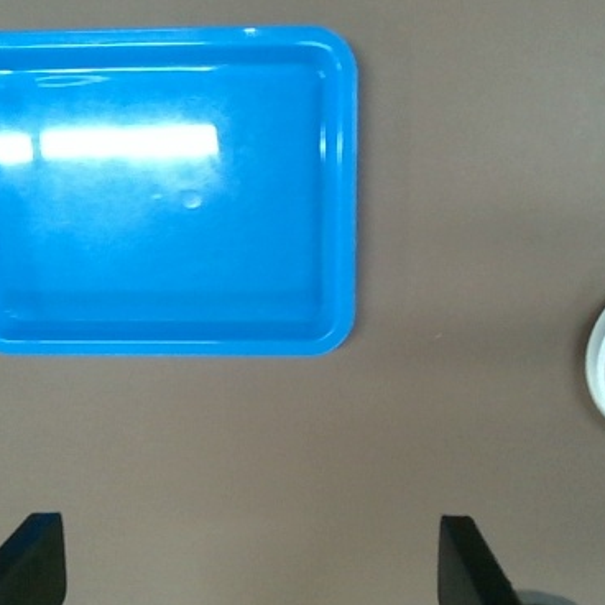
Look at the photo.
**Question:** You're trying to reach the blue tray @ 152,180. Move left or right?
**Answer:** Left

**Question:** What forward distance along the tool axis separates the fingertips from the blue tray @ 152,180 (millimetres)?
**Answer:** 393 millimetres

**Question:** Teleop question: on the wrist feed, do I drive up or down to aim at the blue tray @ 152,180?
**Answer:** Up

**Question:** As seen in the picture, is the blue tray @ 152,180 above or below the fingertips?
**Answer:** Above

